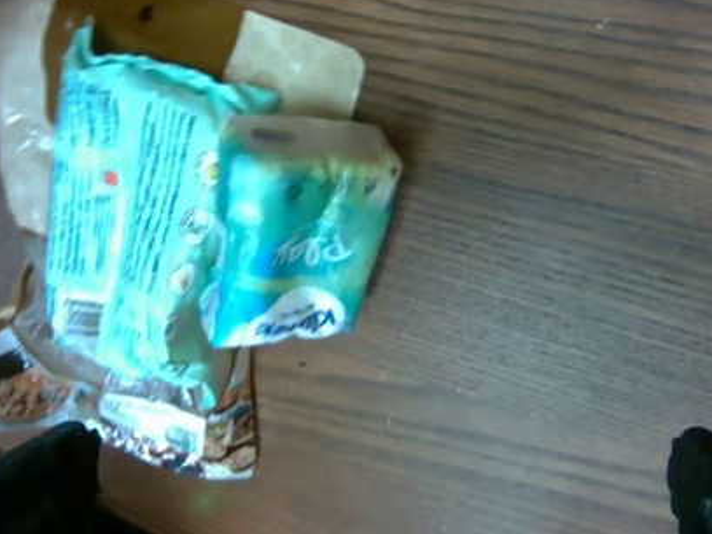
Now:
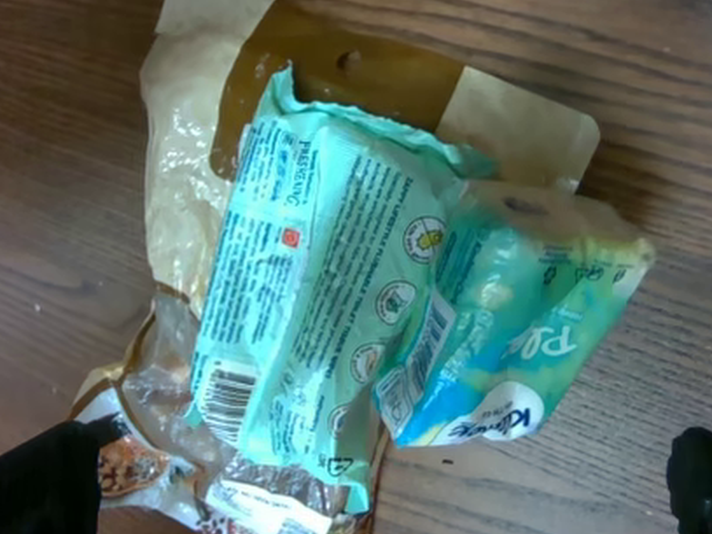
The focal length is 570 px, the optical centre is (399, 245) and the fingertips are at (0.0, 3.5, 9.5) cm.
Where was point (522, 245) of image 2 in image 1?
[259, 169]
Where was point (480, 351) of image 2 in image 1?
[250, 260]
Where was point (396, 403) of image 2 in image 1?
[208, 311]
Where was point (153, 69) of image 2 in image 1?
out of view
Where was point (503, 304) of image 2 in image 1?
[256, 219]
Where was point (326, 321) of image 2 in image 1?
[140, 246]
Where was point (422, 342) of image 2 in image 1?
[219, 258]
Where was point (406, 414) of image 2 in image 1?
[212, 319]
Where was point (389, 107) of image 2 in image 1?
[183, 53]
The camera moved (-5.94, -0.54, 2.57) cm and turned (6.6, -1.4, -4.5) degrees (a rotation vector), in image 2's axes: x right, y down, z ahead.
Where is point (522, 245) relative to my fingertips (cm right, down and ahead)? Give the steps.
Same point in image 1: (259, 169)
Lens distortion: small
Without the rotation = (259, 169) rotated by (-6.6, 1.4, 4.5) degrees = (279, 225)
Disparity in x = 279 − 522 = -243 px
Pixels from centre = 279 − 399 = -120 px
Depth = (focal length × move right − pixels from centre × move ahead) ÷ disparity = (570 × (-5.94) − (-120) × 2.57) ÷ (-243) = (-3385.8 − (-308.4)) ÷ (-243) = -3077.4 ÷ (-243) = 12.7 cm
Right of the camera = (x − centre x) × depth ÷ focal length = (522 − 399) × 12.7 ÷ 570 = 2.7 cm
Down from the camera = (y − centre y) × depth ÷ focal length = (245 − 245) × 12.7 ÷ 570 = 0.0 cm
From the fingertips = (right, down, depth) − fingertips = (2.7, 0.0, 12.7) − (0.0, 3.5, 9.5) = (2.7, -3.5, 3.2) cm
If I closed now, would that point be between the fingertips? no
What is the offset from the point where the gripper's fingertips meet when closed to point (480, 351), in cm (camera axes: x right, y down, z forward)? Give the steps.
Same point in image 1: (250, 260)
Lens distortion: small
Without the rotation = (250, 260) rotated by (-6.6, 1.4, 4.5) degrees = (260, 315)
Disparity in x = 260 − 480 = -220 px
Pixels from centre = 260 − 399 = -139 px
Depth = (focal length × move right − pixels from centre × move ahead) ÷ disparity = (570 × (-5.94) − (-139) × 2.57) ÷ (-220) = (-3385.8 − (-357.23)) ÷ (-220) = -3028.57 ÷ (-220) = 13.8 cm
Right of the camera = (x − centre x) × depth ÷ focal length = (480 − 399) × 13.8 ÷ 570 = 2.0 cm
Down from the camera = (y − centre y) × depth ÷ focal length = (351 − 245) × 13.8 ÷ 570 = 2.6 cm
From the fingertips = (right, down, depth) − fingertips = (2.0, 2.6, 13.8) − (0.0, 3.5, 9.5) = (2.0, -0.9, 4.3) cm
If I closed now, would that point be between the fingertips? no
